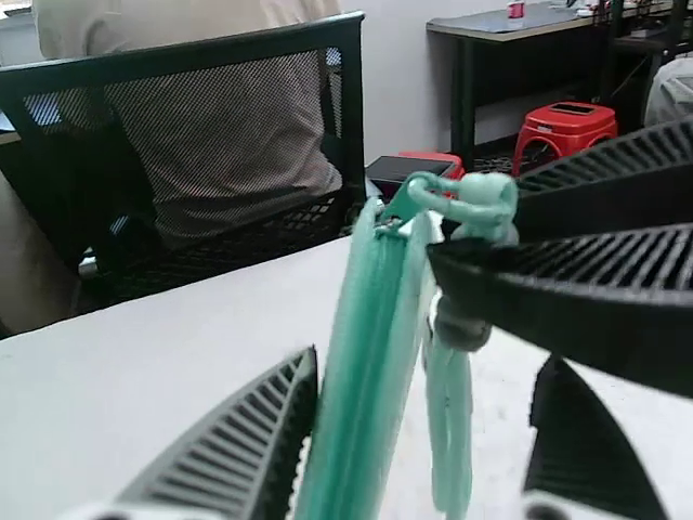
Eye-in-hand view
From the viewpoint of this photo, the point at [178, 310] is 20.1 inches away.
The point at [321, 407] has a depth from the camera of 4.8 inches.
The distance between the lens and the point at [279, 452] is 3.8 inches.
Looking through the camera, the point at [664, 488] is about 10.2 inches away.
